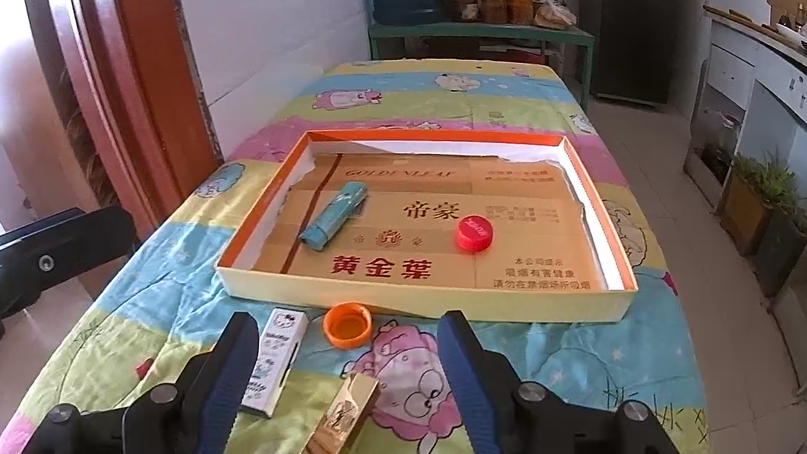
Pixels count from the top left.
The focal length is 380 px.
Prompt: Reading the image from its left edge, does the white cartoon lighter at (273,363) come later than the shallow cardboard box lid?
Response: no

Prompt: If I want a cropped picture showing the shallow cardboard box lid without the white cartoon lighter at (273,363), should I cut from the left or right side?
Response: left

Prompt: Should the photographer's focus distance for the gold lighter at (343,415) be set farther or nearer compared with that for the red bottle cap at (475,233)?
Response: nearer

Prompt: Suppose the red bottle cap at (475,233) and the teal lighter at (335,216) swapped positions. From the camera's view, which side of the red bottle cap at (475,233) would the teal lighter at (335,216) sit on, left or right?
Response: right

Prompt: If this photo is mirrored horizontally, which side of the teal lighter at (335,216) will the red bottle cap at (475,233) be on, right or left?
Response: left

